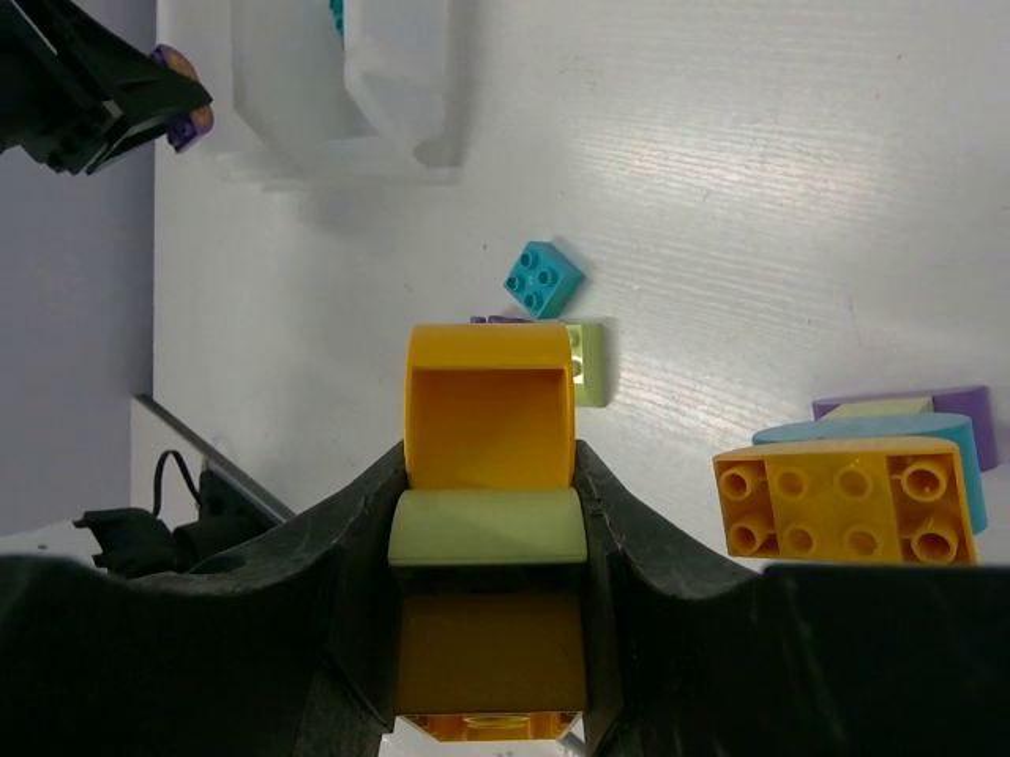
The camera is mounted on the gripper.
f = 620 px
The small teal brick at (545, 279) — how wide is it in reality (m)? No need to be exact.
0.03 m
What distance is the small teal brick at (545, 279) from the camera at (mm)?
338 mm
